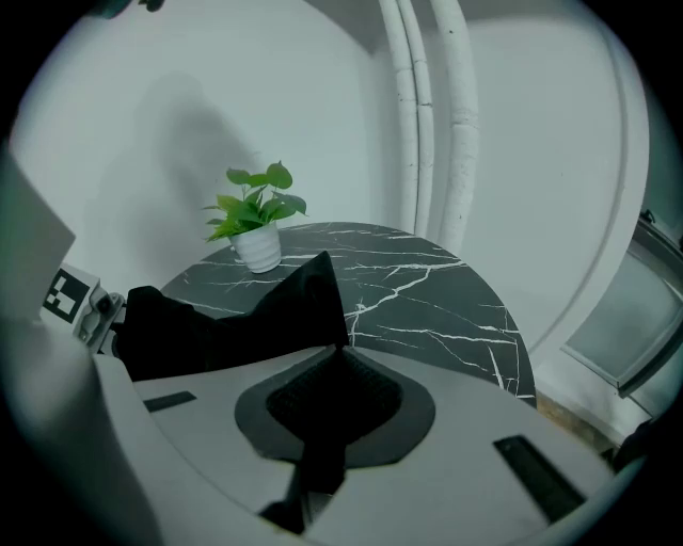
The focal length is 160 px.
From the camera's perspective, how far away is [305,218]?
658 mm

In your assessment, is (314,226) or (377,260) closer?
(377,260)

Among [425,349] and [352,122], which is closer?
[425,349]

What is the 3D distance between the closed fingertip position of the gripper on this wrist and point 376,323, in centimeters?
10.2

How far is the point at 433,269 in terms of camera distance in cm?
26.8

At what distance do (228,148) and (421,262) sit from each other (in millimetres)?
656

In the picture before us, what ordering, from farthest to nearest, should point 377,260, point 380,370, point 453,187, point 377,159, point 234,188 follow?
point 377,159 > point 234,188 > point 453,187 > point 377,260 > point 380,370

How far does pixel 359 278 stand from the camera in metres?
0.274

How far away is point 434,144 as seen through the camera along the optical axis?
1.275 feet

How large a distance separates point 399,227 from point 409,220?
5.3cm

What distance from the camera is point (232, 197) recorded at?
28.5cm

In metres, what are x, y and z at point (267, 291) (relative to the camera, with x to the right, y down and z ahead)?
(-0.132, 0.037, 0.274)

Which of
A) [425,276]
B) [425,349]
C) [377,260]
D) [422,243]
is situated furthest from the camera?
[422,243]

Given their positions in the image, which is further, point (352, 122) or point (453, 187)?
point (352, 122)

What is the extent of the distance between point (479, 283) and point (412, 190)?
426 millimetres

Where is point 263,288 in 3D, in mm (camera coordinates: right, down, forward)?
(-146, 33, 283)

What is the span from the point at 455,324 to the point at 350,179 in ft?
2.419

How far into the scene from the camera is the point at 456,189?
1.290ft

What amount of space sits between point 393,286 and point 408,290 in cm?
2.4

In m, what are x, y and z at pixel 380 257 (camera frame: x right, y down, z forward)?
(0.080, -0.027, 0.322)

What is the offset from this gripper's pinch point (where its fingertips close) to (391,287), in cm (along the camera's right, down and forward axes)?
(8.6, -2.7, 13.9)

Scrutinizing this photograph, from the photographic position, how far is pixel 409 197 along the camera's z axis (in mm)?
532

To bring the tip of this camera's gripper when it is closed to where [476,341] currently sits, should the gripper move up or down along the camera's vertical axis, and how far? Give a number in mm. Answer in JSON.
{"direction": "down", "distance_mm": 30}

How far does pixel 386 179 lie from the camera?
2.703ft

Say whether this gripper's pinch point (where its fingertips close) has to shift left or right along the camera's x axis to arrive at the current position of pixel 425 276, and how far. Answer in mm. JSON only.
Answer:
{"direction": "right", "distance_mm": 149}

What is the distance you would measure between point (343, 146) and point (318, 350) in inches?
31.15

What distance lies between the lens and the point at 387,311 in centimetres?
20.7
